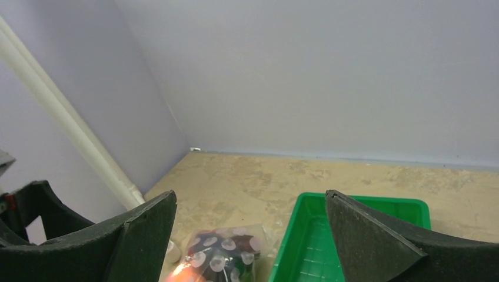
> Can you confirm the green tray at column 307, row 262 lies to the right of the end effector? (Y/N)
Y
> What's the along-axis gap between the gripper tips and the green tray at column 307, row 262?
Approx. 9.2 centimeters
